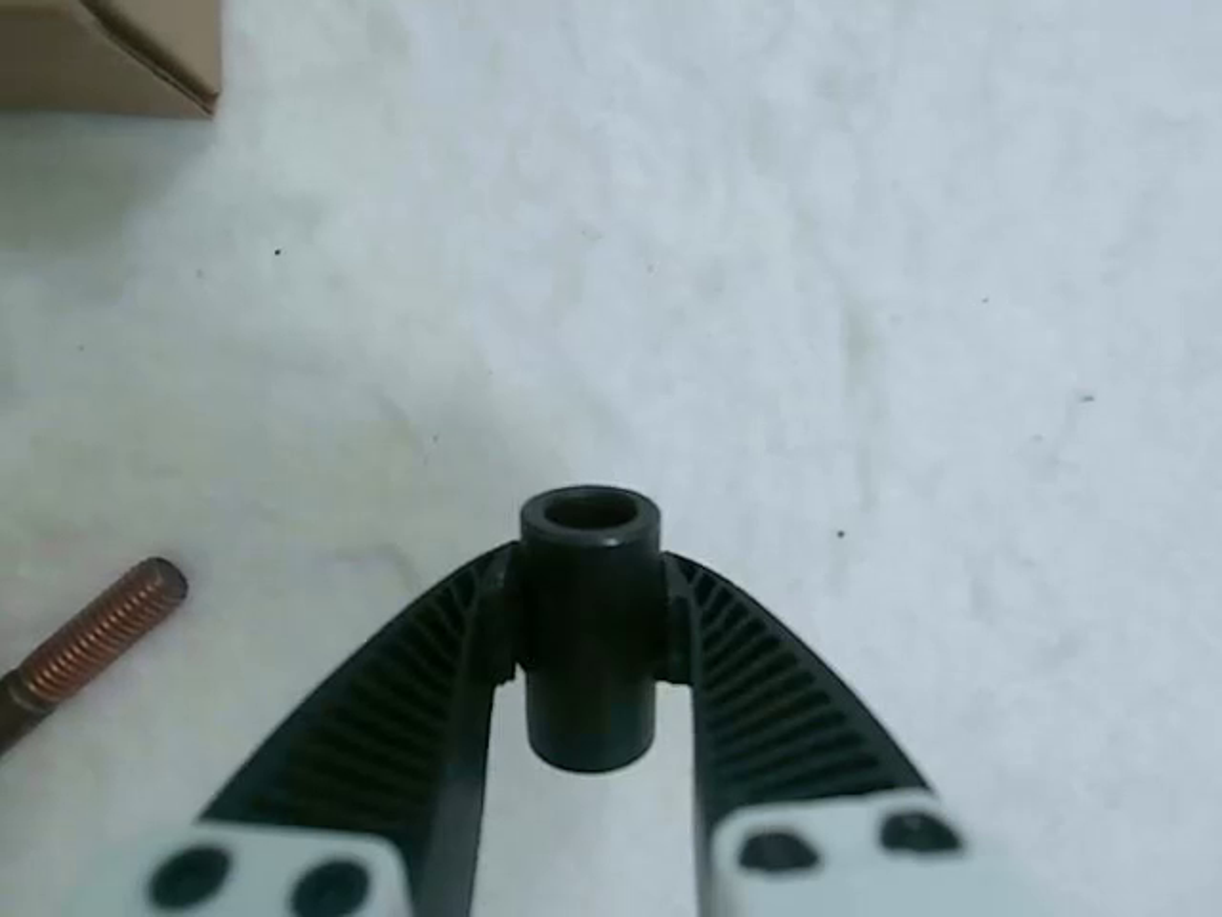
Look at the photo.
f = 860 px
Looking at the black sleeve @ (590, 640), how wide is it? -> I'd say 2.1 centimeters.
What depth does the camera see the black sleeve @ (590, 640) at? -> Roughly 11.6 centimeters from the viewpoint.
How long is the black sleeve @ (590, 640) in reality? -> It's about 4.1 centimeters long.
